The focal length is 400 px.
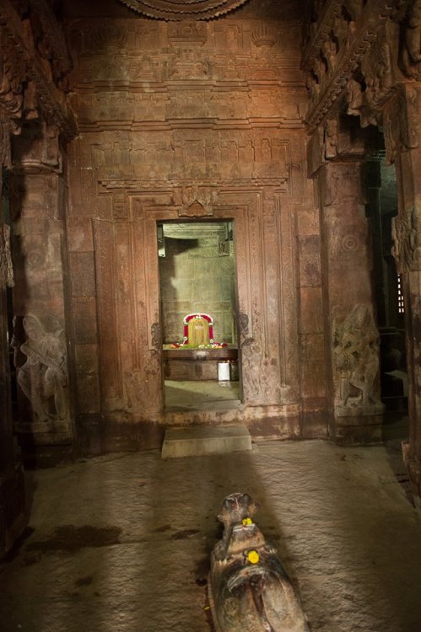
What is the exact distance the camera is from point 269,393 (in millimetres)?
5934

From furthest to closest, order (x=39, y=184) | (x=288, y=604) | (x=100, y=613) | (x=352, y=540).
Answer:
(x=39, y=184) > (x=352, y=540) > (x=100, y=613) > (x=288, y=604)

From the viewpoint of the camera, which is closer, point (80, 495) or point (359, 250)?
point (80, 495)

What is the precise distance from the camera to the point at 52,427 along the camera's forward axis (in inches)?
207

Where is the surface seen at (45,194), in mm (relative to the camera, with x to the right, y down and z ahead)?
(-2141, -1586, 5258)

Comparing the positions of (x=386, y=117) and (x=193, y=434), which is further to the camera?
(x=193, y=434)

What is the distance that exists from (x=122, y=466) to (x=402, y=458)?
3.46 m

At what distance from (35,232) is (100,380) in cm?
219

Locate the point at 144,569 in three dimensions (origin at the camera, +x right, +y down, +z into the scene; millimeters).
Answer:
(-506, 1950, 3107)

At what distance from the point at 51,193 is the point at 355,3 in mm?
3969

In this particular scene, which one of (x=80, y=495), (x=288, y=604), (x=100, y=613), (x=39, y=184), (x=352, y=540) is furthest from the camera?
(x=39, y=184)

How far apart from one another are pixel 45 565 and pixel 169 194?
4.64m

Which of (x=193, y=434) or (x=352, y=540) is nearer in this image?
(x=352, y=540)

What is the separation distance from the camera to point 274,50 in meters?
5.80

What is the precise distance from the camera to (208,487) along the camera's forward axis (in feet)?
14.4

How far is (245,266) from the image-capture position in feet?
19.5

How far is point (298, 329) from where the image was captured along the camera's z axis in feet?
19.4

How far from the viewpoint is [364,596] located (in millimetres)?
2717

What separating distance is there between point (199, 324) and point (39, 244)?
6.57 m

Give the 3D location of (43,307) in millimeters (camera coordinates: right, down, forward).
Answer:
(-2185, -105, 5285)

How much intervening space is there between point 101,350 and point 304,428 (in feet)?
10.2

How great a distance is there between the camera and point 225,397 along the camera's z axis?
7250 millimetres

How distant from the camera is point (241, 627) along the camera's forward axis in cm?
214
